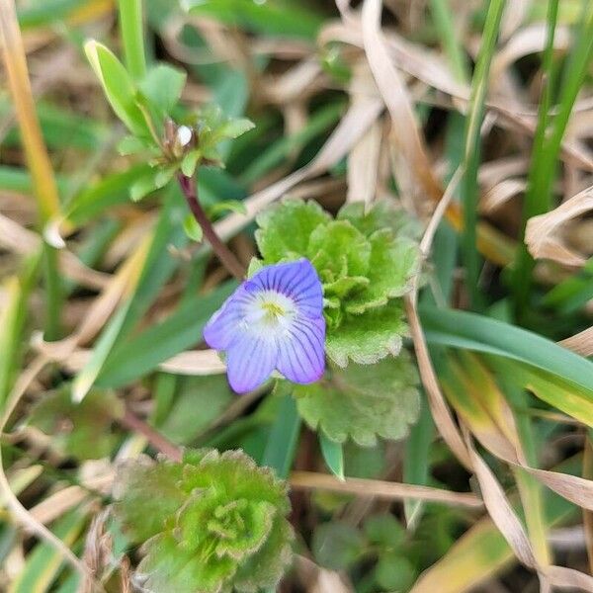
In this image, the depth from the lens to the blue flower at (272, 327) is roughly 0.109m.
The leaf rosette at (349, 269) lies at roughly 0.109m from the camera.
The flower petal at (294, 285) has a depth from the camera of 0.104m.
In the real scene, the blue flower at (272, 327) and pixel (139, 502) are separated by 0.019m, point to point.
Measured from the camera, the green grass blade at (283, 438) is 0.117m away.
